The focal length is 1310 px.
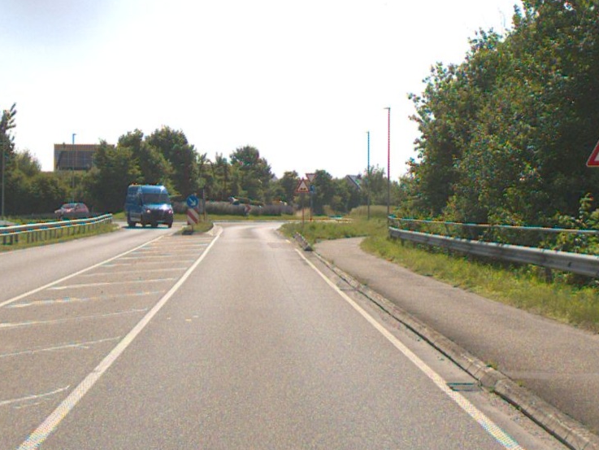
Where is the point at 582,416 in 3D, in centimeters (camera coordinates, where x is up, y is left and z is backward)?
(-129, -200, -935)

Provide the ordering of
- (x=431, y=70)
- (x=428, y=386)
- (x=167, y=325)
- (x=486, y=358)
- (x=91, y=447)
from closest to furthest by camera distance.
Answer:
(x=91, y=447) → (x=428, y=386) → (x=486, y=358) → (x=167, y=325) → (x=431, y=70)

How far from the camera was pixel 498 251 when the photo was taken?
28549 mm

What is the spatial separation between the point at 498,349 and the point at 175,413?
5.02 m

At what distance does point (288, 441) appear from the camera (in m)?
8.86

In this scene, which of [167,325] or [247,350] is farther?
[167,325]

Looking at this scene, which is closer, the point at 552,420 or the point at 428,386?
the point at 552,420

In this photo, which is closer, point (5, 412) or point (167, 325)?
point (5, 412)

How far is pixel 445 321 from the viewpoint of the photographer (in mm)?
17410

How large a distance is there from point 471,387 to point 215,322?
6699 millimetres

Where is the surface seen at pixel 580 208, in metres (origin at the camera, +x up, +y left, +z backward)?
(0.27, -4.95, -23.19)

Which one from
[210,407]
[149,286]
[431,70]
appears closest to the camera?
[210,407]

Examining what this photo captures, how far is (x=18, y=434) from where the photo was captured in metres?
8.88

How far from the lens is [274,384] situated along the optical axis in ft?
38.4

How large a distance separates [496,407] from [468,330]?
18.7 feet

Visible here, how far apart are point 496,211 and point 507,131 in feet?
12.5

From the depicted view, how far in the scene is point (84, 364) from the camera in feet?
42.3

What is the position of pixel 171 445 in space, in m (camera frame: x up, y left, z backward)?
(-1.38, 0.84, -8.60)

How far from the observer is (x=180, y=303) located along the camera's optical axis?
21.2 meters

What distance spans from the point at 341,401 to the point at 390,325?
23.7ft

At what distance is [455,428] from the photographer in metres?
9.44

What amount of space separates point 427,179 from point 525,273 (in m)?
24.2

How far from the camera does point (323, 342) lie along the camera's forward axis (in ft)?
50.5
